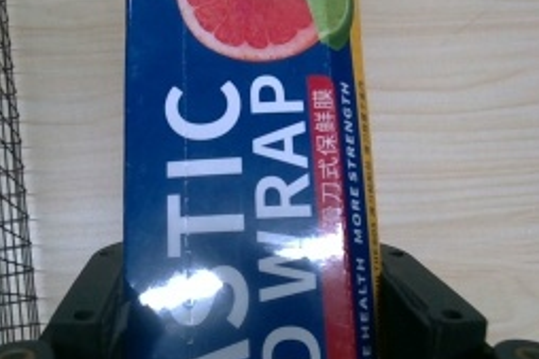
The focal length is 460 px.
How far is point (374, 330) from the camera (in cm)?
8.1
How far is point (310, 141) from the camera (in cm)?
8.7
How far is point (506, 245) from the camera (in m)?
0.260
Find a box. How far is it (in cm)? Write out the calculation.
Location: (247, 245)
Endpoints: (124, 248), (368, 244)
Apparent span = sqrt((368 - 124)^2 + (248 - 244)^2) = 244 px
Actual span: about 4.5 cm
Distance from the camera = focal length * actual span / apparent span = 460 * 4.5 / 244 = 8.5 cm
